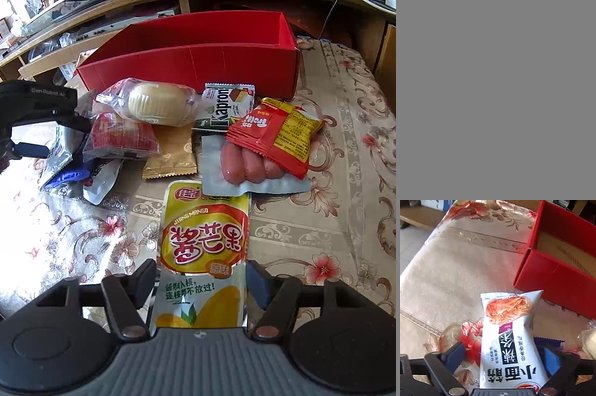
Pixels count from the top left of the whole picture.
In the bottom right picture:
- Tell me how far into the scene the open red box at [577, 293] sits, measured from the camera.
- 178 millimetres
- Tell me how far into the scene the white noodle packet at [510, 346] sits, measured from the camera.
- 133 millimetres
- Tell me how far into the scene the point at [474, 220] sits, measured from the camera.
- 280 millimetres
- Tell me how far into the scene the flowered tablecloth at [437, 277] sits, measured from the camera.
- 198 millimetres
- Tell me how far into the scene the point at [457, 321] sits, measured from the camera.
- 172 millimetres
- Tell me how far into the scene the point at [519, 341] sits, measured from the camera.
- 131 millimetres
